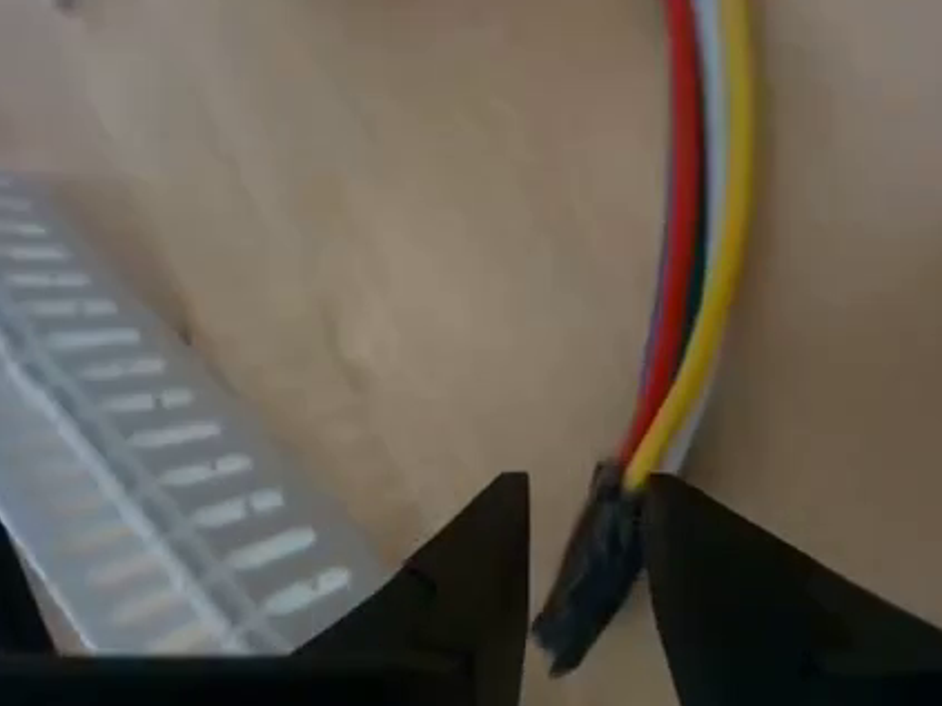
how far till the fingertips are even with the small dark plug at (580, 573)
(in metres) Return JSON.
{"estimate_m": 0.024}
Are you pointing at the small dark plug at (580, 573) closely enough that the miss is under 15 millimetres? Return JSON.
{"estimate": false}
